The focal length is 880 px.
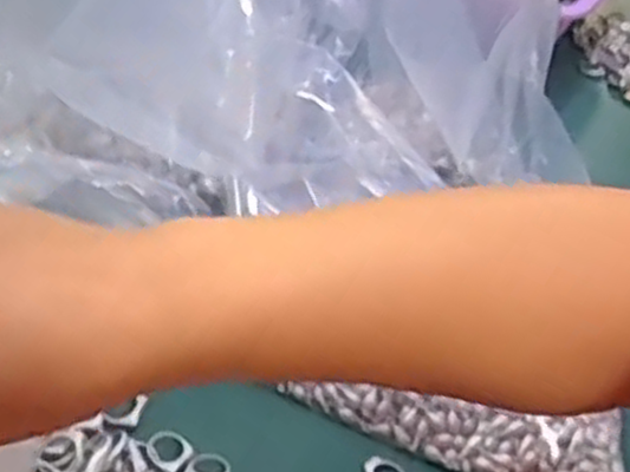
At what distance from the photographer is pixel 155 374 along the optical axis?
0.28m

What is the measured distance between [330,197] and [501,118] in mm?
103

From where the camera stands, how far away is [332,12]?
55.3cm

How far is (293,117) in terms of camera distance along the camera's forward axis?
0.54 meters

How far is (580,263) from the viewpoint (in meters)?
0.29

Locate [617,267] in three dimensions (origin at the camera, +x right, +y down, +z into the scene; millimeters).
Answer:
(99, 10, 291)

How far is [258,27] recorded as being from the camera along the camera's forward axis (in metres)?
0.53

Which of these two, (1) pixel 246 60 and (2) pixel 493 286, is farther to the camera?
(1) pixel 246 60

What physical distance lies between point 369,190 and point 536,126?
0.409ft

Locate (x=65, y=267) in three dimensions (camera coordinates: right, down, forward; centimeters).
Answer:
(-7.5, 0.9, 26.6)

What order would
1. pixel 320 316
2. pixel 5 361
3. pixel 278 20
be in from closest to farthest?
pixel 5 361 < pixel 320 316 < pixel 278 20

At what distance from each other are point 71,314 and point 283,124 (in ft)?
0.97

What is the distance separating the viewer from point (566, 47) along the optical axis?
737 mm

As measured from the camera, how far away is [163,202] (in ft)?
1.76

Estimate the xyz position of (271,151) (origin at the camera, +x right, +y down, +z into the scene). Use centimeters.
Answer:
(-2.6, -5.2, 52.8)

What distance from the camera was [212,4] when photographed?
1.864 feet

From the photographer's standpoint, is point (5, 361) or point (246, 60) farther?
point (246, 60)

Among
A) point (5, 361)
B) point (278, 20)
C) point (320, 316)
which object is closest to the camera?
point (5, 361)

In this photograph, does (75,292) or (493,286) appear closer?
(75,292)

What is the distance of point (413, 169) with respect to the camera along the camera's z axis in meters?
0.48

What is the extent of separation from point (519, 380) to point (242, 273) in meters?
0.10

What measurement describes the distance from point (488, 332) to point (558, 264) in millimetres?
32

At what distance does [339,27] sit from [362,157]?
4.54 inches
